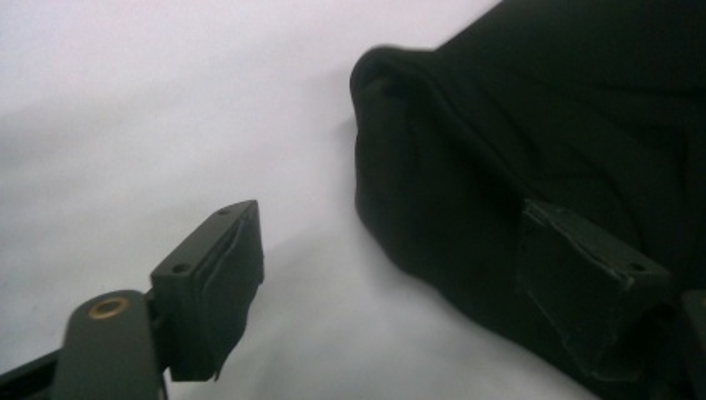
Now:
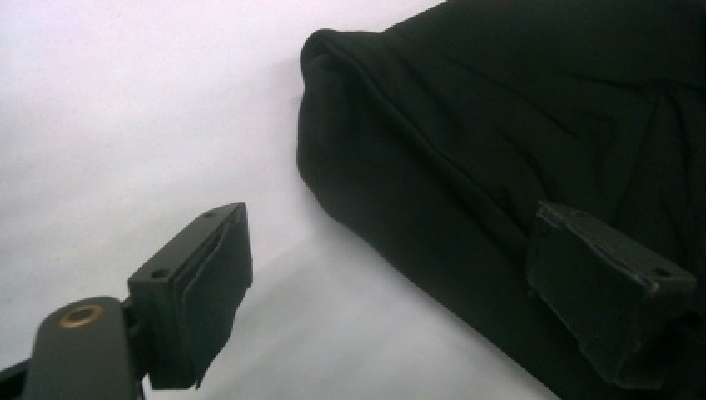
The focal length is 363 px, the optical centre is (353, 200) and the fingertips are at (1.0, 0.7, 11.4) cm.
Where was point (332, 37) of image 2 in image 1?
[394, 54]
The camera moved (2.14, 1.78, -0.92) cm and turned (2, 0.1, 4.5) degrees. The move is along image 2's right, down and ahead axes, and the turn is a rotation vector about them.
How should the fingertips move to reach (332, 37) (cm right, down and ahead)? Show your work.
Same point in image 1: (394, 54)
Lens distortion: small
Without the rotation = (394, 54) rotated by (-2, -0.1, -4.5) degrees = (382, 66)
Shift in x = 382 - 332 = 50 px
Pixels from centre = 382 - 353 = 29 px
Depth = (focal length * move right - pixels from centre * move ahead) / shift = (363 * 2.14 - 29 * (-0.92)) / 50 = (776.82 - (-26.68)) / 50 = 803.5 / 50 = 16.1 cm
Right of the camera = (x - centre x) * depth / focal length = (332 - 353) * 16.1 / 363 = -0.9 cm
Down from the camera = (y - centre y) * depth / focal length = (37 - 200) * 16.1 / 363 = -7.2 cm
Offset = (right, down, depth) - fingertips = (-0.9, -7.2, 16.1) - (1.0, 0.7, 11.4) = (-1.9, -7.9, 4.7) cm
Between the fingers? no
